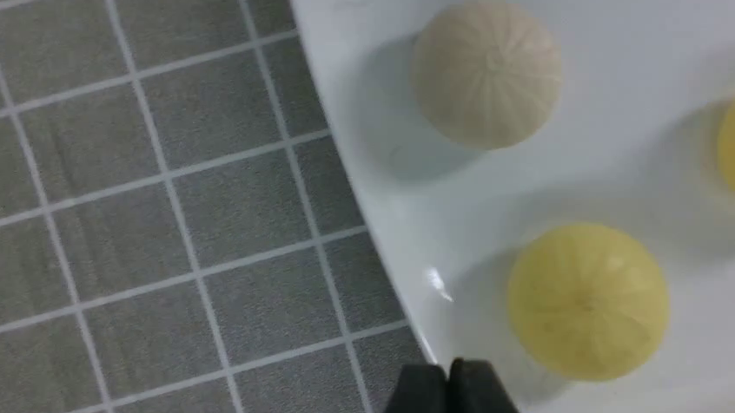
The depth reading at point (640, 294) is 10.2 inches.
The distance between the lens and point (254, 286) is 12.4 inches.
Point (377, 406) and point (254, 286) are 2.7 inches apart.
